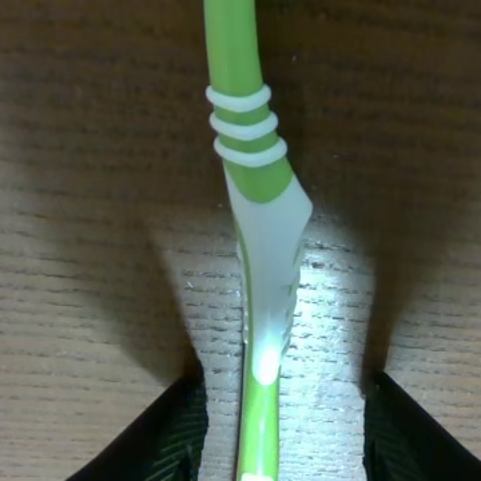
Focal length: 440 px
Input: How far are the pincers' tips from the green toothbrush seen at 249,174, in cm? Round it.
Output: Roughly 6 centimeters
